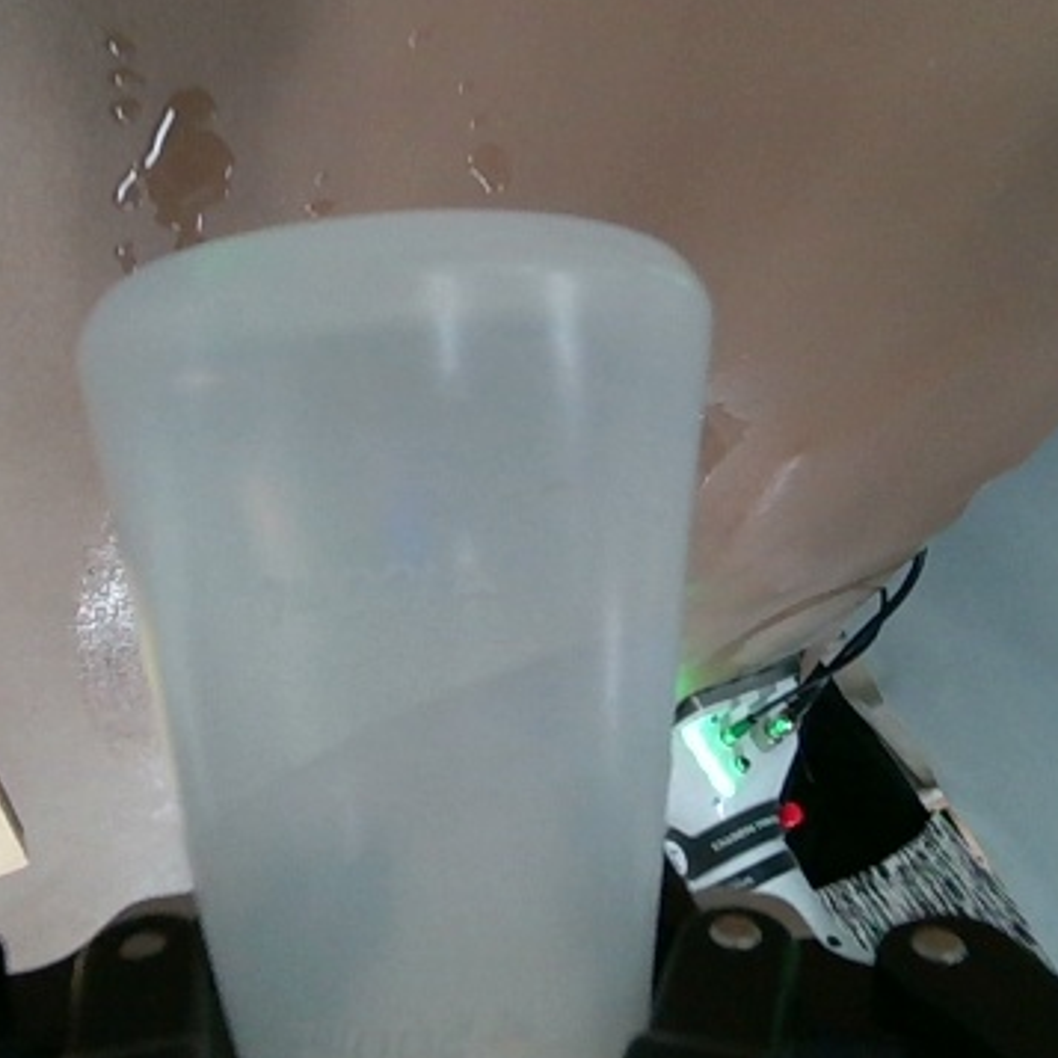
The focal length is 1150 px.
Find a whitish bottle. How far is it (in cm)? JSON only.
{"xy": [395, 671], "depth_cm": 11.4}
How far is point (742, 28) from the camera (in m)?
0.384
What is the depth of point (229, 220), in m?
0.349
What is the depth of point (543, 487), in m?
0.117
